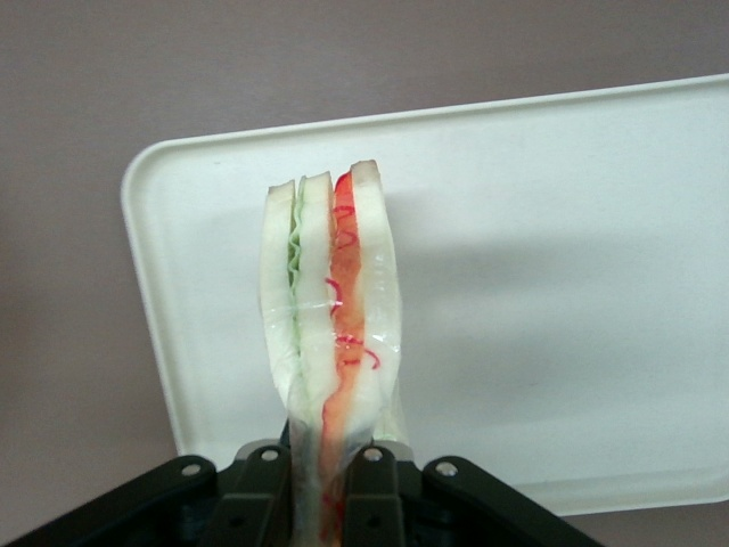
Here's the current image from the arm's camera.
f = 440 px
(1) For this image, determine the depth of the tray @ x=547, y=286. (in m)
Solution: 0.273
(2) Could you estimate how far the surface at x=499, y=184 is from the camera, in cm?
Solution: 26.1
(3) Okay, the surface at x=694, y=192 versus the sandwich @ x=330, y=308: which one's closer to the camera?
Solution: sandwich @ x=330, y=308
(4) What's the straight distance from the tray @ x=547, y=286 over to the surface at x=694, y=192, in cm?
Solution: 10.1
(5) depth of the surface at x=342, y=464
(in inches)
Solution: 4.8
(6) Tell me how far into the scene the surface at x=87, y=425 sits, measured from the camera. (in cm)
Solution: 29.7
